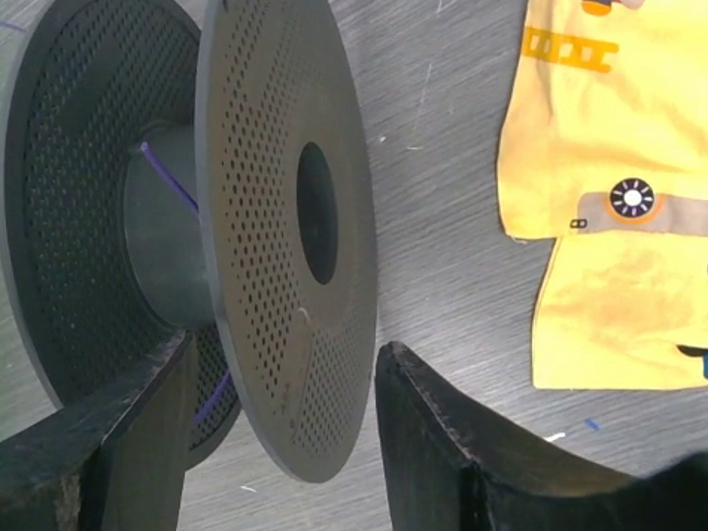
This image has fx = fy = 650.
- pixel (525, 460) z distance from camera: 8.2 centimetres.
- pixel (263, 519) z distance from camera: 38.1 centimetres.
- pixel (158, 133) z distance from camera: 24.1 centimetres.
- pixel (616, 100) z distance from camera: 28.9 centimetres.
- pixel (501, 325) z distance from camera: 33.8 centimetres.
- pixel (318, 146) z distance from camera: 24.2 centimetres.
